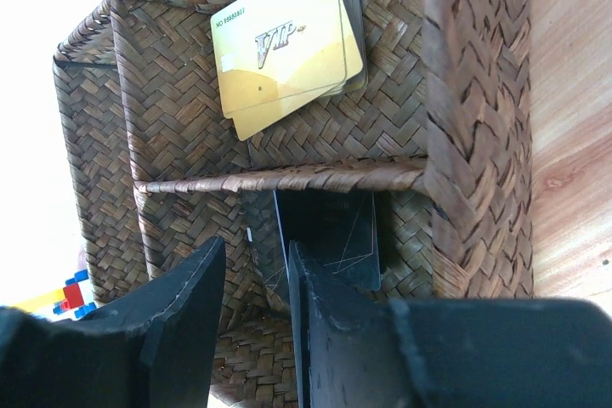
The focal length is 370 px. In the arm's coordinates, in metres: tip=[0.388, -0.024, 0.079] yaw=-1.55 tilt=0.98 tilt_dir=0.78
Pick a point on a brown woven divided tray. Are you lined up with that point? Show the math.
Brown woven divided tray: pixel (474, 127)
Going straight down, the gripper lands at: (323, 224)
Gap right in the picture ≈ 0.077 m
Gap up in the picture ≈ 0.048 m
Picture right, in the arm's axes = (cos(yaw), sin(yaw)) = (cos(-1.55), sin(-1.55)) = (0.021, -1.000)
Picture up, in the arm's axes = (-sin(yaw), cos(yaw)) = (1.000, 0.021)
Move = gap right × picture right + gap up × picture up = 0.077 × (0.021, -1.000) + 0.048 × (1.000, 0.021) = (0.050, -0.076) m
Goal = tip + move = (0.388, -0.024) + (0.050, -0.076) = (0.438, -0.100) m
Distance to move = √(0.050² + (-0.076)²) = 0.091 m
Lined up (within 0.02 m)? 0.091 ≥ 0.02, so no
